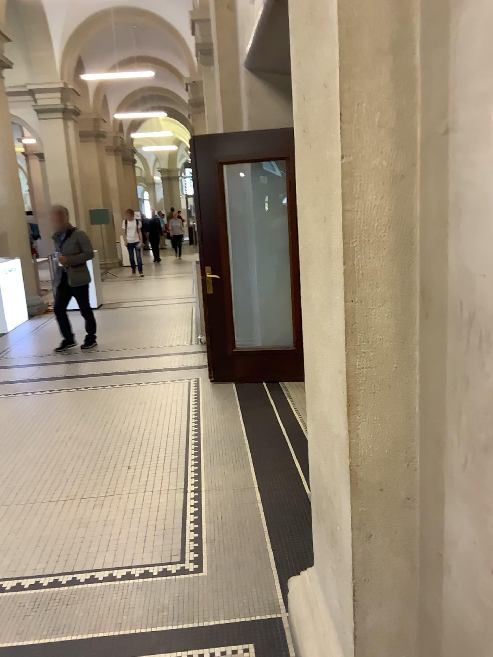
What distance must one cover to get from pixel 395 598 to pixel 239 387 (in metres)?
3.46

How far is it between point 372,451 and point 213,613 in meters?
1.26

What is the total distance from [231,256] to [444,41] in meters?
3.95

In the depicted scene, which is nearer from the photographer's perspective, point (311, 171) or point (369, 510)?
point (369, 510)

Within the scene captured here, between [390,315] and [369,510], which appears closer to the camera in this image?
[390,315]

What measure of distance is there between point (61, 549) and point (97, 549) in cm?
18

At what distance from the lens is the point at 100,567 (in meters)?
2.47

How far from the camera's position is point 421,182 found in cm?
117

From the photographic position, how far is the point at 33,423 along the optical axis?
14.0 feet

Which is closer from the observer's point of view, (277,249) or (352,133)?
(352,133)

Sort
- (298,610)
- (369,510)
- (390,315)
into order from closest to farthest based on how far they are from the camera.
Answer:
1. (390,315)
2. (369,510)
3. (298,610)

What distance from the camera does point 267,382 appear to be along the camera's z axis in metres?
4.94

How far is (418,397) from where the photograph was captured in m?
1.28

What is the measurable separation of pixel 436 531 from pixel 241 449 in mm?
2398

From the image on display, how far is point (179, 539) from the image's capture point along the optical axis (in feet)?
8.70

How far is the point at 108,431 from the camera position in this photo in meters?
4.03

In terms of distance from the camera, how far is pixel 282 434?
12.4 feet

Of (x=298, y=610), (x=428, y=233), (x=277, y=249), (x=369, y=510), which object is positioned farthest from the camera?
(x=277, y=249)

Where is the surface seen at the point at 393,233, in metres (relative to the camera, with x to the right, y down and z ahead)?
(0.33, -0.21, 1.23)

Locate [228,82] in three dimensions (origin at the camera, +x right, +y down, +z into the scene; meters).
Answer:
(-0.17, -2.18, 4.88)

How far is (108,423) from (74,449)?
462 mm

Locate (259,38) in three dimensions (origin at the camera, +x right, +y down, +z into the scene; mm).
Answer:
(81, -1970, 3740)

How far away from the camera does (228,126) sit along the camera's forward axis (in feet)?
15.9
